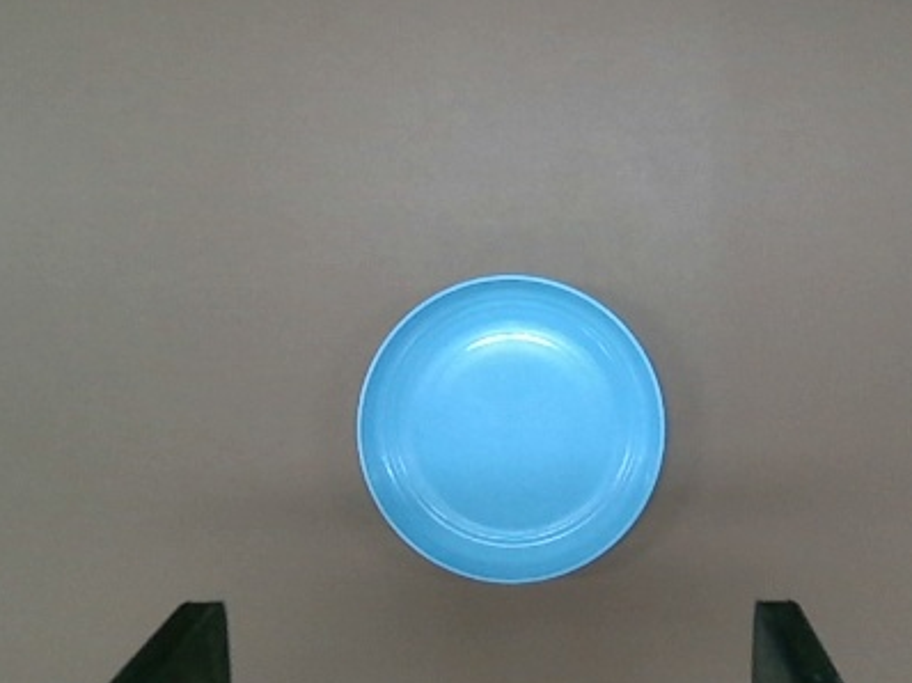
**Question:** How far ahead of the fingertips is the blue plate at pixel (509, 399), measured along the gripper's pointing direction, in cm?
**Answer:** 42.0 cm forward.

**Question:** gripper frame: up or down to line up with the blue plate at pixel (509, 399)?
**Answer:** Down.

